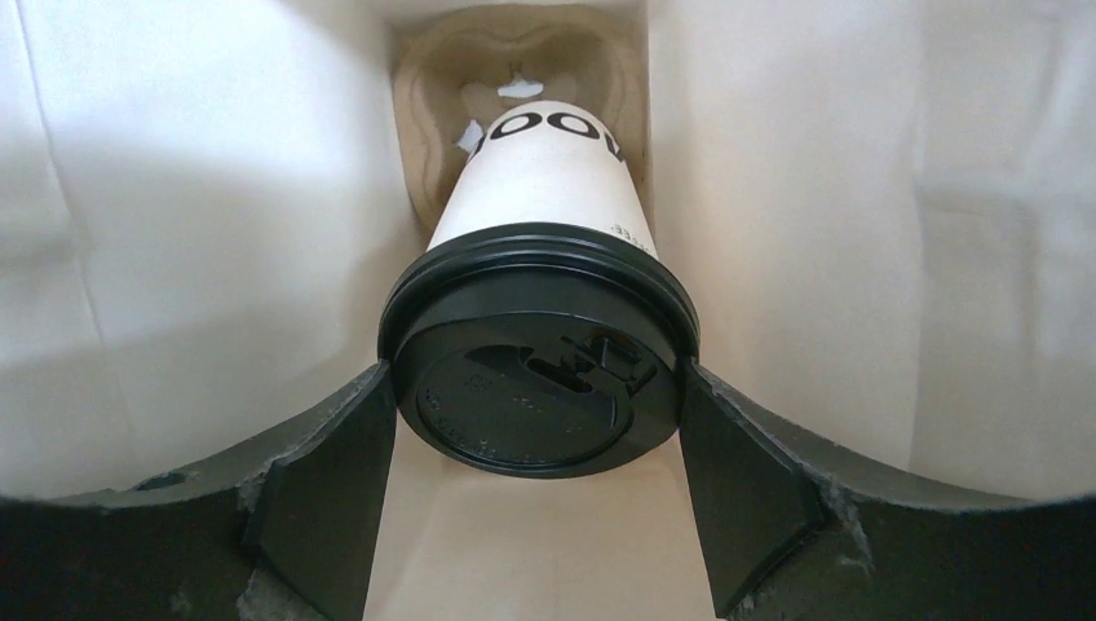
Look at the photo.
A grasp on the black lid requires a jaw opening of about 0.08 meters.
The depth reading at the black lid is 0.12 meters.
